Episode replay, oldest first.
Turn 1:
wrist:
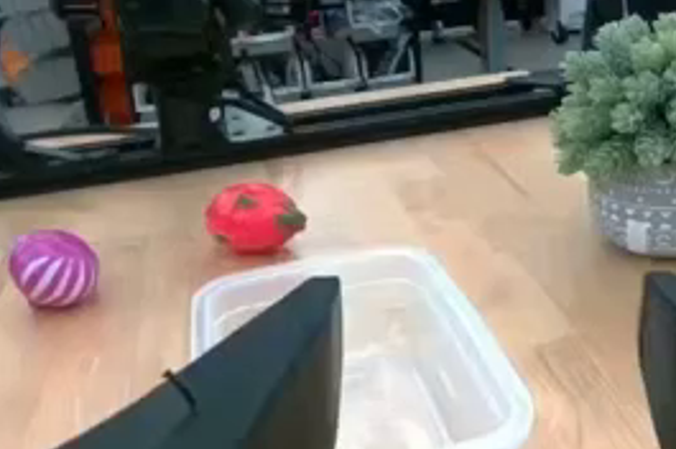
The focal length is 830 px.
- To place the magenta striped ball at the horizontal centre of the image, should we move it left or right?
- right
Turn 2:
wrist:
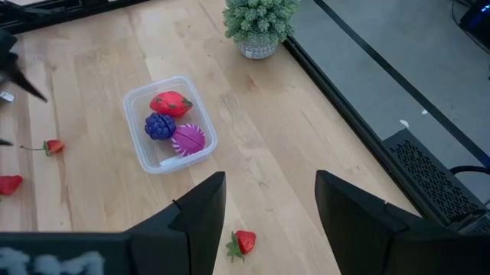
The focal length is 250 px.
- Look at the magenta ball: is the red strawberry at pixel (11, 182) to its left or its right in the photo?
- left
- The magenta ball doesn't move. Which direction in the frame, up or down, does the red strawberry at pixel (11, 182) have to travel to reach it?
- up
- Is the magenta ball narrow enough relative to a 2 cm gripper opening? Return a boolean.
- false
